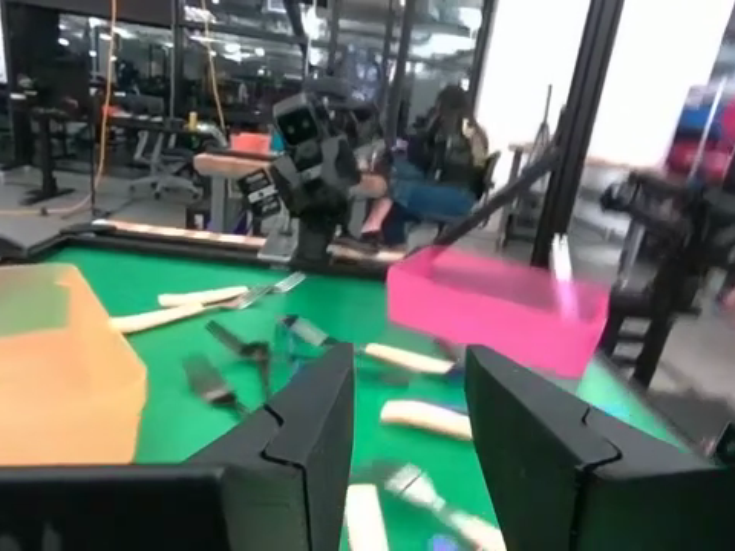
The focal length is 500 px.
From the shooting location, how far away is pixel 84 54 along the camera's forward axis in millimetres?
4183

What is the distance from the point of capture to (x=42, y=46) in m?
4.083

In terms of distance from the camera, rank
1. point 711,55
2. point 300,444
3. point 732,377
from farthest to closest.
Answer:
point 711,55, point 732,377, point 300,444

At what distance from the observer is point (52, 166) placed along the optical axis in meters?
4.403

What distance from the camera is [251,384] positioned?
44.4 centimetres

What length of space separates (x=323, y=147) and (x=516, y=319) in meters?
0.292

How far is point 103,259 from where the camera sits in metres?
0.695

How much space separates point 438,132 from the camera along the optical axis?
2.334m

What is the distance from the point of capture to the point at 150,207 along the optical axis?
13.708 ft

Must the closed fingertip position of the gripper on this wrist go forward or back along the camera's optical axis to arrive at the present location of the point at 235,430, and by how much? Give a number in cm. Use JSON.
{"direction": "back", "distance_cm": 4.2}

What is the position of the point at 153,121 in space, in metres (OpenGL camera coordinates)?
(-1.851, 1.333, -4.278)

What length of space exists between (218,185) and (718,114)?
154.94 inches

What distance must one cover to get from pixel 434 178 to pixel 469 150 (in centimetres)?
22.6

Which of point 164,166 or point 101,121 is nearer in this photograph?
point 101,121

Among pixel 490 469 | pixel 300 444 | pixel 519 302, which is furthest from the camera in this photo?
pixel 519 302

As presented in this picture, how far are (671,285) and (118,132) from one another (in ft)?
16.180

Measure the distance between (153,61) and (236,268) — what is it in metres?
4.303

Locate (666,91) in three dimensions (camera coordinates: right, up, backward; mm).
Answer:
(2522, 1554, -4166)

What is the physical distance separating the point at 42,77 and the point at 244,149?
291.3 centimetres

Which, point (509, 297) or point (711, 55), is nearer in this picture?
point (509, 297)

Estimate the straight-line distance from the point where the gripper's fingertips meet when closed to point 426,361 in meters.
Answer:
0.420

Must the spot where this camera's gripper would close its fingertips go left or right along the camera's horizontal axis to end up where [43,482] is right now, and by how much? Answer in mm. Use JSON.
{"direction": "left", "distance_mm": 33}

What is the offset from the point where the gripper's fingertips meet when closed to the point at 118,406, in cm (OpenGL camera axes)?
(-16.0, -5.9, -18.8)

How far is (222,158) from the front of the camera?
2.053m

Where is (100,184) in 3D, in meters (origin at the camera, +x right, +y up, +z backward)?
(-2.535, 0.864, -4.670)

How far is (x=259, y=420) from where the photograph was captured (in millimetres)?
70
